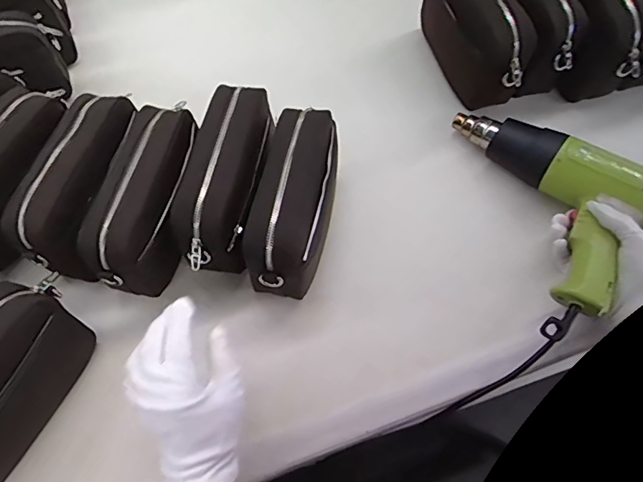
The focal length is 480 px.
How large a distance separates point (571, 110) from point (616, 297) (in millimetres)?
288

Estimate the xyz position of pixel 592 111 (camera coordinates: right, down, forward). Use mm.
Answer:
(361, -173, 647)

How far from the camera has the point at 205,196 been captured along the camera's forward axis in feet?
1.513

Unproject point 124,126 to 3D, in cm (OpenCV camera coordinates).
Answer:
(-21.4, -12.4, 51.5)

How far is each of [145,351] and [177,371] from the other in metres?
0.038

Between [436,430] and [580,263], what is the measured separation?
283 millimetres

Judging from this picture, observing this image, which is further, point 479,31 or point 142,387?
point 479,31

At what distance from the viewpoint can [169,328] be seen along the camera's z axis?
1.318ft

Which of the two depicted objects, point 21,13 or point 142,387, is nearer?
point 142,387

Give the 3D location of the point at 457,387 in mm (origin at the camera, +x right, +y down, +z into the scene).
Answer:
(138, 149, 489)

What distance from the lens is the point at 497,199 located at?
60.7 centimetres

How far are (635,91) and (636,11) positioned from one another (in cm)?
12.1

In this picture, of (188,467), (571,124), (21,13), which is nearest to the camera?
(188,467)

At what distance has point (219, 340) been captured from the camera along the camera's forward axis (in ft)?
1.387

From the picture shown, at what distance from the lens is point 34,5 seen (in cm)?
60.8

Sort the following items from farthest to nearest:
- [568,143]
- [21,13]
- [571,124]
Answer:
[571,124], [21,13], [568,143]

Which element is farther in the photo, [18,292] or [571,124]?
[571,124]

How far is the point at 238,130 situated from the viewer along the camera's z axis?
19.55 inches

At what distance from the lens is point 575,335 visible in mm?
508

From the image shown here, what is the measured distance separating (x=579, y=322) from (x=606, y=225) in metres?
0.104

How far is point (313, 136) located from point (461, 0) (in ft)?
0.845

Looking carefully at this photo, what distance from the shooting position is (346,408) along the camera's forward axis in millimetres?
475

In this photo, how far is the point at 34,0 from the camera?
0.606m
